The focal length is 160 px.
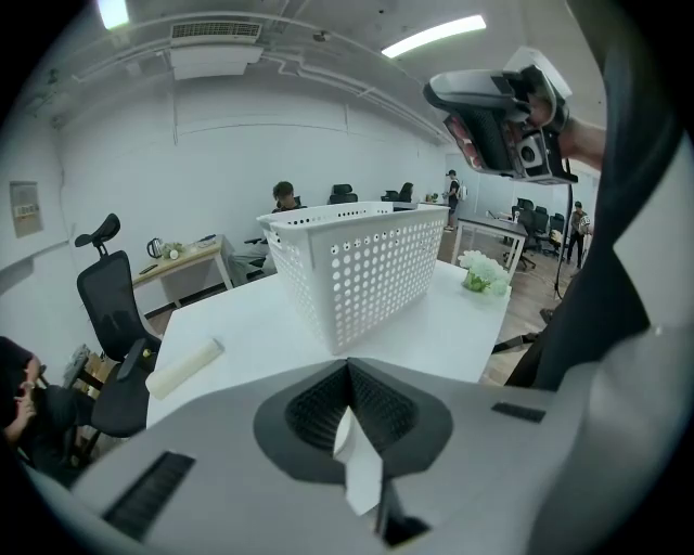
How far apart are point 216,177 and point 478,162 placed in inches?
101.06

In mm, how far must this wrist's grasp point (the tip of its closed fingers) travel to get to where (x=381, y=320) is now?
202

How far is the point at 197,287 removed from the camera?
1830 millimetres

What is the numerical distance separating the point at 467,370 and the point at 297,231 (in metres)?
0.313

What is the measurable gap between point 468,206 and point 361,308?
19.357 feet

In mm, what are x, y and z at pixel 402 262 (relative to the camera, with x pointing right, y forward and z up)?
(92, 263, 23)

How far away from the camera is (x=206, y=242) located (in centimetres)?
142.7

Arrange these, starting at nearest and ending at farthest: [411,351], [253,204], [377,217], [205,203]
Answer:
[377,217] → [411,351] → [205,203] → [253,204]

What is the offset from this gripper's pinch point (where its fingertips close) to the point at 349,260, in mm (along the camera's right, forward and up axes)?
(-5, 77, 72)

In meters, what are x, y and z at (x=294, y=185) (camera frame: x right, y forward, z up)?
(-0.801, 2.245, 1.388)

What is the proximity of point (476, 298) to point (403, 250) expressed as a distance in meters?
0.288

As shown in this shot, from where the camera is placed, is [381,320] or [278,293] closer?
[381,320]

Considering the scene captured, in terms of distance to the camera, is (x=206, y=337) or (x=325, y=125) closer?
(x=206, y=337)

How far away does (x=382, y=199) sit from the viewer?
3.387m

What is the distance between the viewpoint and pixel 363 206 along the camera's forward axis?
47.6cm

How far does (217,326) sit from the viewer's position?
1.066ft

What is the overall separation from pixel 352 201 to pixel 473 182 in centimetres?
414.9

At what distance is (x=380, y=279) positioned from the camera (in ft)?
0.789

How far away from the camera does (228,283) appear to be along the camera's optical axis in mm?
1286

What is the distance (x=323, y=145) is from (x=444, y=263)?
2800mm

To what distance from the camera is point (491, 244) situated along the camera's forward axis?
8.930 ft

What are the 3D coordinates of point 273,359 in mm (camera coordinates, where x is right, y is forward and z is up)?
(-131, 261, -147)

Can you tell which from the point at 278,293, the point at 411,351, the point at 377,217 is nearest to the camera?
the point at 377,217

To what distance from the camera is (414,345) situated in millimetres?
265

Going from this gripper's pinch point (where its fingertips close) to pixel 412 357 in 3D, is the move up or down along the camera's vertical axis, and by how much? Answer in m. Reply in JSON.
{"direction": "down", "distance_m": 0.079}

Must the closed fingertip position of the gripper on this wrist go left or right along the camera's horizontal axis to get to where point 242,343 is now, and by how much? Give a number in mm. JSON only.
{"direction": "left", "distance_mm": 221}
